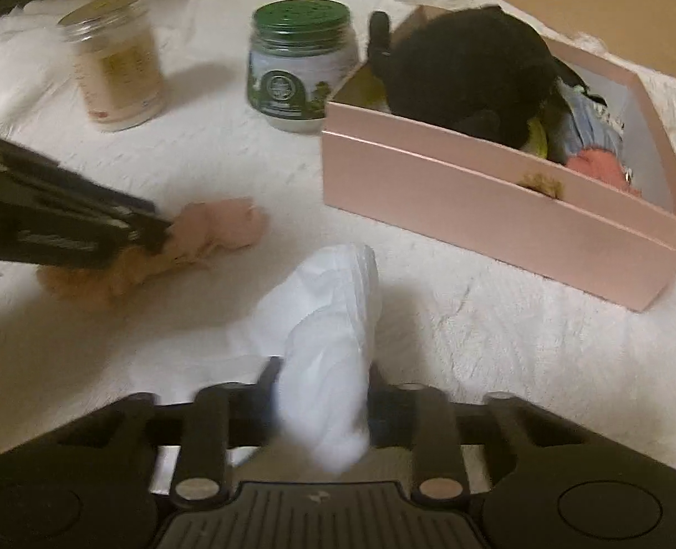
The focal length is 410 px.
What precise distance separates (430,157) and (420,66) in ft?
0.145

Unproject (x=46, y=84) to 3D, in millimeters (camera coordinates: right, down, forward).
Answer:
(-295, -192, 309)

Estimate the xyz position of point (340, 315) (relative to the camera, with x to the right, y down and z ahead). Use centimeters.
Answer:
(0.1, 1.1, 11.2)

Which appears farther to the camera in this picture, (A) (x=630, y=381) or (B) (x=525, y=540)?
(A) (x=630, y=381)

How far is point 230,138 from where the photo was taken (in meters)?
0.272

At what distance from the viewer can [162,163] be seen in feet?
0.835

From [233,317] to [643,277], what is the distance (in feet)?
0.679

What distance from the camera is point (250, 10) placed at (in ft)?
1.192

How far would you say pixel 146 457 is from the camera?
6.4cm

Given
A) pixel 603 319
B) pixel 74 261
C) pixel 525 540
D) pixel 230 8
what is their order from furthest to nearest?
1. pixel 230 8
2. pixel 603 319
3. pixel 74 261
4. pixel 525 540

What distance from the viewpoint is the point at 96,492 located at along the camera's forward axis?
48 millimetres

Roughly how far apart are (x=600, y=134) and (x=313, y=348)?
0.640ft

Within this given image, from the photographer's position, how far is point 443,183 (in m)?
0.188

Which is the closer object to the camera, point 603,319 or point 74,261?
point 74,261

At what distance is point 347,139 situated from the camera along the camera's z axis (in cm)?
19.1

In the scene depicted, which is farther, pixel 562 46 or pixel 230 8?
pixel 230 8

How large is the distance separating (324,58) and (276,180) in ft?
0.276

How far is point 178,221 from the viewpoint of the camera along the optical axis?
195 mm

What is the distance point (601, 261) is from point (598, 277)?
12 millimetres

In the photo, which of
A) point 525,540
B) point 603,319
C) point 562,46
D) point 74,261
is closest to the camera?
point 525,540

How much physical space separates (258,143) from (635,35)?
35.6cm

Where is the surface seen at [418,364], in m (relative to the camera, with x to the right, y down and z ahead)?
(0.034, 0.038, 0.172)

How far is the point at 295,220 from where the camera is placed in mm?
223
